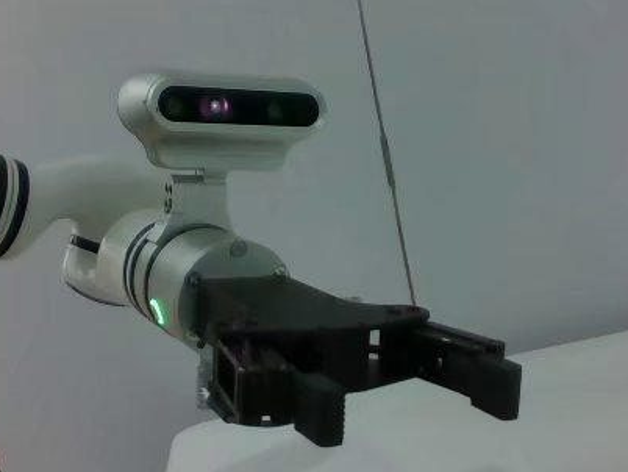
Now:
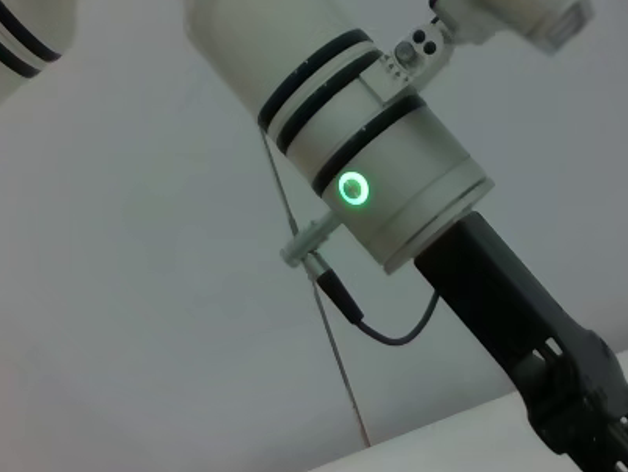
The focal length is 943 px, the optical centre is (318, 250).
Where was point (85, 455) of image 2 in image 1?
[149, 341]
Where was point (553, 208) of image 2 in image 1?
out of view
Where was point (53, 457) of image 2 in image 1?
[119, 337]
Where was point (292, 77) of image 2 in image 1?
moved
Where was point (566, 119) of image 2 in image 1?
out of view
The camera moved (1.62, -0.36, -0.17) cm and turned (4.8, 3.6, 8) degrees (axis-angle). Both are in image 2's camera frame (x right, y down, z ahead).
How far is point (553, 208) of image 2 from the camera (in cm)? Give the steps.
Match in image 1: out of view, so can't triangulate
Depth ≈ 83.0 cm
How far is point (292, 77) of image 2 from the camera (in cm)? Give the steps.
Match in image 1: it moved, so can't triangulate
Depth ≈ 39.6 cm
